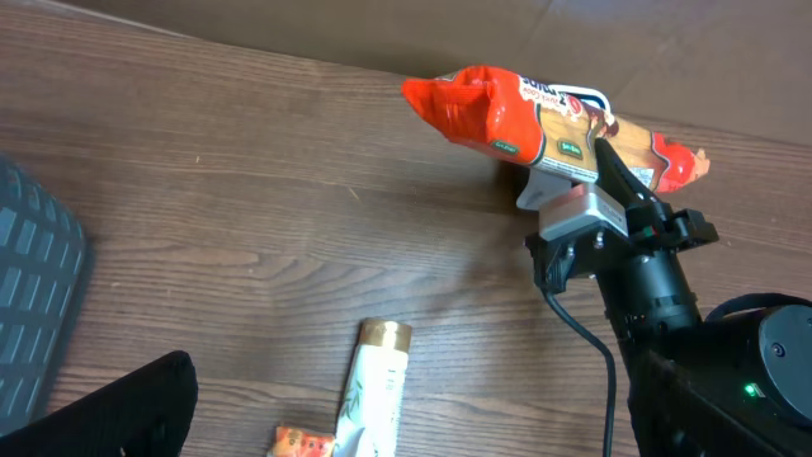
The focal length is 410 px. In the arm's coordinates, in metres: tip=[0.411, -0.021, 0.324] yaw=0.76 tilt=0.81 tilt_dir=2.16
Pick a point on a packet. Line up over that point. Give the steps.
Packet: at (500, 113)
Where the gripper would land: (346, 376)
Offset right in the image ≈ 0.079 m
Offset up in the image ≈ 0.158 m
Image right, in the arm's axes = (cos(yaw), sin(yaw)) = (cos(0.76), sin(0.76)) = (0.725, 0.689)
Image up, in the arm's axes = (-sin(yaw), cos(yaw)) = (-0.689, 0.725)
Move = offset right × image right + offset up × image up = 0.079 × (0.725, 0.689) + 0.158 × (-0.689, 0.725) = (-0.052, 0.169) m
New position = tip + move = (0.411, -0.021) + (-0.052, 0.169) = (0.359, 0.148) m
Length of the move = √((-0.052)² + 0.169²) = 0.177 m
Lined up before the move (within 0.02 m)? 0.177 ≥ 0.02, so no
